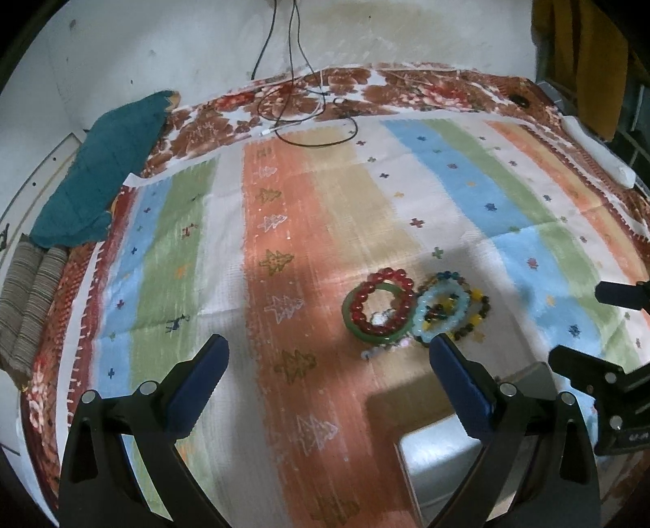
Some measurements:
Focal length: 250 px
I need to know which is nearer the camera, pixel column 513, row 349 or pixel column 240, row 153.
pixel column 513, row 349
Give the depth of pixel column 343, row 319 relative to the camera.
25.1 centimeters
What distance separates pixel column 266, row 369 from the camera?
22.2 centimeters
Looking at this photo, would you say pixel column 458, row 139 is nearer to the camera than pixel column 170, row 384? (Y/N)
N
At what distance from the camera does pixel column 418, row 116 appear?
53.1 centimeters
